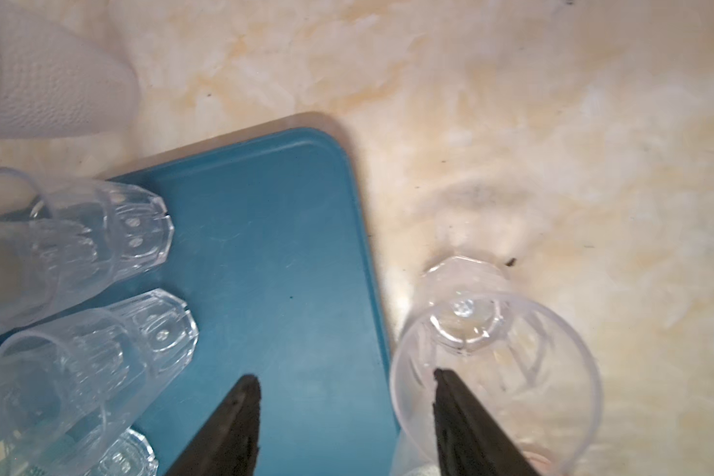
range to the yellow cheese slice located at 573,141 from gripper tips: not visible
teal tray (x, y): 277,232
